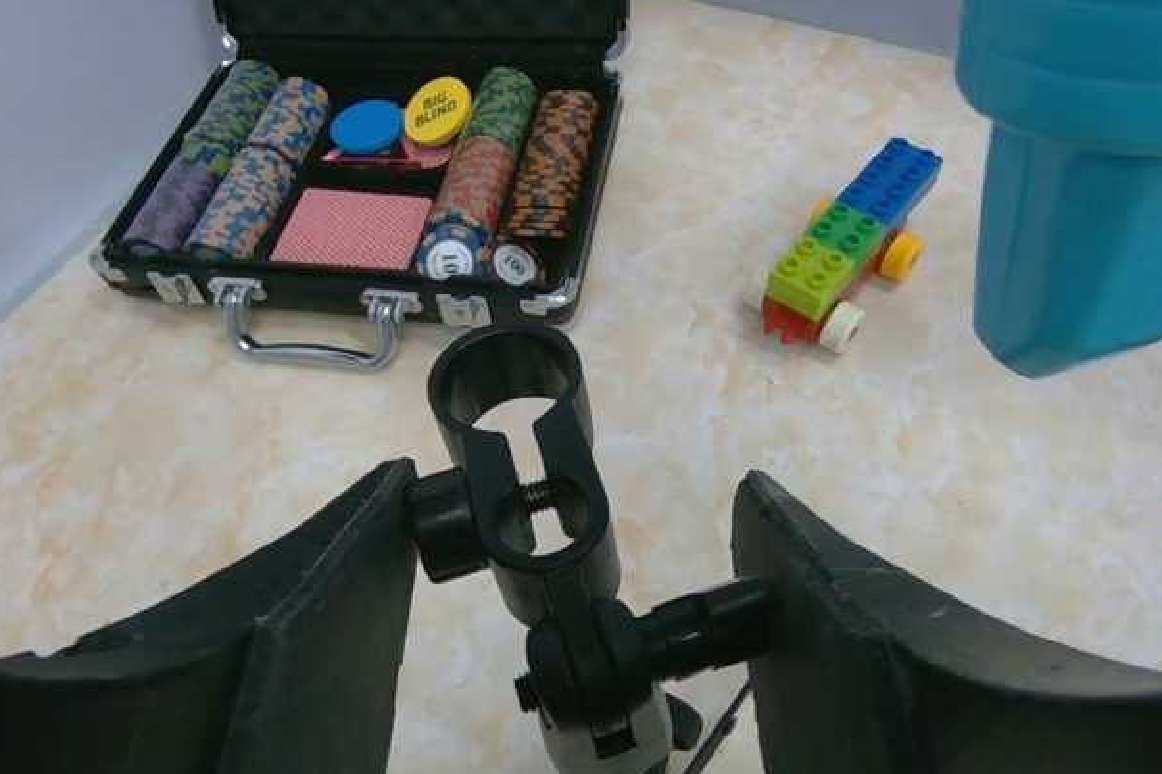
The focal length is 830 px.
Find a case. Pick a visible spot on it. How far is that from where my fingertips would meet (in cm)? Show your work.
Where the fingertips would meet: pixel (572, 492), depth ≈ 14.9 cm
Case: pixel (375, 8), depth ≈ 58.7 cm
Forward = object depth − fingertip depth = 58.7 − 14.9 = 43.8 cm
Right of the fingertips ≈ -14.0 cm
Down from the fingertips ≈ -28.6 cm
Total distance = √(forward² + right² + down²) = √(43.8² + (-14.0)² + (-28.6)²) = 54.2 cm
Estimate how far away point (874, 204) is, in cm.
44.5
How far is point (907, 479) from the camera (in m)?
0.409
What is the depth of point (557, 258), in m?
0.483
